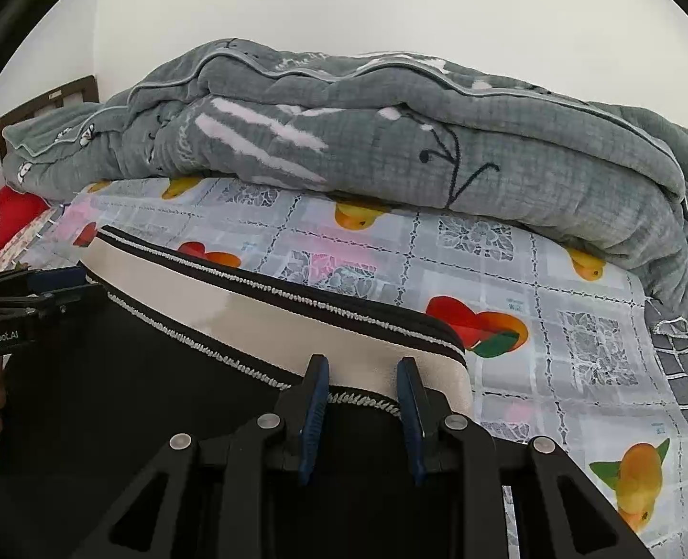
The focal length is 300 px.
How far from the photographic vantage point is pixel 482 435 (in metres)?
0.065

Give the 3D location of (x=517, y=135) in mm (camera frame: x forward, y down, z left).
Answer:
(198, -126, -145)

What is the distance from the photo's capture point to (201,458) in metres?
0.064

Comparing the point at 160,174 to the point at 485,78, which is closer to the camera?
the point at 485,78

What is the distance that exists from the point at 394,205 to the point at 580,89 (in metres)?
0.471

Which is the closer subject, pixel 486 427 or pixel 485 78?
pixel 486 427

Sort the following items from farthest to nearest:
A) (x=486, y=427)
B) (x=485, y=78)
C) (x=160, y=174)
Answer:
(x=160, y=174) > (x=485, y=78) > (x=486, y=427)

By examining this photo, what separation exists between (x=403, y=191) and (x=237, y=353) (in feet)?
0.653

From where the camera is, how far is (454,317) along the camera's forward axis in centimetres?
20.6

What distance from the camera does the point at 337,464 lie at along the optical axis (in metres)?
0.089

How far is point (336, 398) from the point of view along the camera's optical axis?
0.355 ft

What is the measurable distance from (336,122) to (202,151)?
16.6 cm

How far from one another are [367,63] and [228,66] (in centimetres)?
17.3

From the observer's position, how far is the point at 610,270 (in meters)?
0.210

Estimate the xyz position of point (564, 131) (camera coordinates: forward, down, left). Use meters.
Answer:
(0.174, -0.129, -0.183)

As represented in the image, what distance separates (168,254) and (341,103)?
0.204 m

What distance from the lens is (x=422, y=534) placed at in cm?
6.8

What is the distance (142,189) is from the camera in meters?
0.349

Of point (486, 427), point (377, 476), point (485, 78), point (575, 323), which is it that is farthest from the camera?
point (485, 78)

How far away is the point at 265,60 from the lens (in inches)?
11.31

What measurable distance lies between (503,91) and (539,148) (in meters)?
0.064

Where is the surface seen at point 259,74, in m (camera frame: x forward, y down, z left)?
(0.277, -0.241, 0.103)

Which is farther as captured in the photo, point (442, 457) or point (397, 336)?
point (397, 336)
